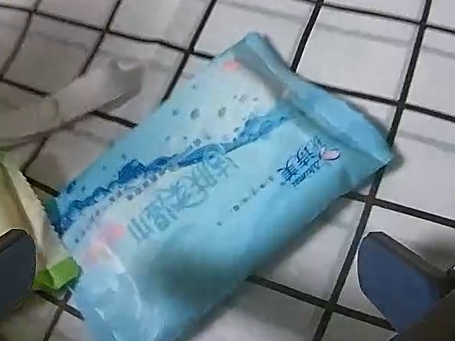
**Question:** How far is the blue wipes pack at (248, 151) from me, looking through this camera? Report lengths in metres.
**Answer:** 0.19 m

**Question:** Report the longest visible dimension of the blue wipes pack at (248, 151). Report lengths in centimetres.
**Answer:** 12 cm

